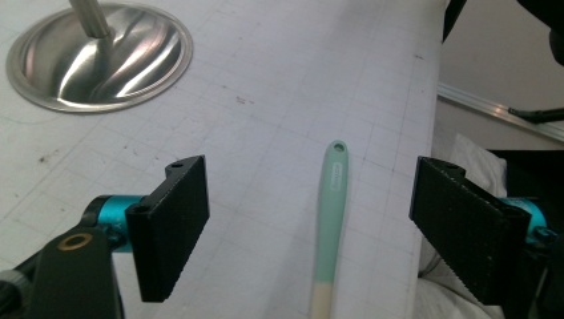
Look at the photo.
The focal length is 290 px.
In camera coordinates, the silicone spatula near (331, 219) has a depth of 7.6 inches.
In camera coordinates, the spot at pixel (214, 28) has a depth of 11.5 inches.
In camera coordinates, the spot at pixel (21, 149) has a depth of 7.7 inches.
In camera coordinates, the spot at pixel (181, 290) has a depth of 6.4 inches.
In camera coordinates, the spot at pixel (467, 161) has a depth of 12.8 inches.
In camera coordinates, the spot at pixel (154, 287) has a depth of 2.8 inches.
